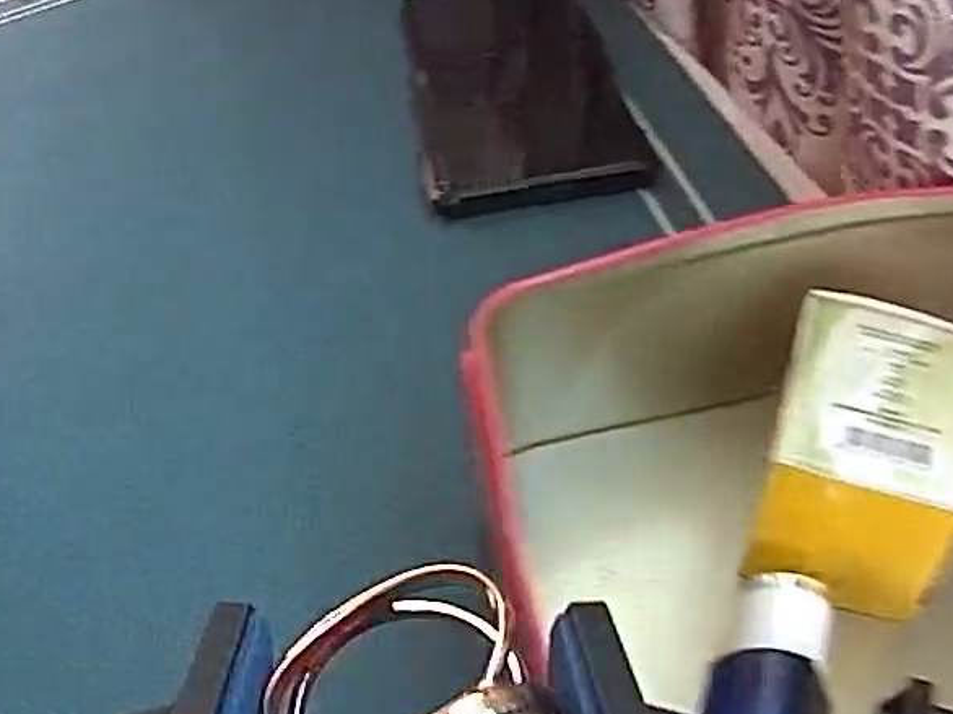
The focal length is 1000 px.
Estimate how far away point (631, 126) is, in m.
0.341
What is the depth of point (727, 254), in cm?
22.1
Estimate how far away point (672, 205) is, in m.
0.319
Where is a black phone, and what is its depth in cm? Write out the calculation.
Position in the image: (509, 72)
Opposite edges: (414, 107), (614, 76)
Apparent span = √((614 − 414)² + (107 − 76)²) = 202 px
True span ≈ 7.8 cm
Distance from the camera = focal length × true span ÷ apparent span = 1000 × 7.8 ÷ 202 = 38.6 cm
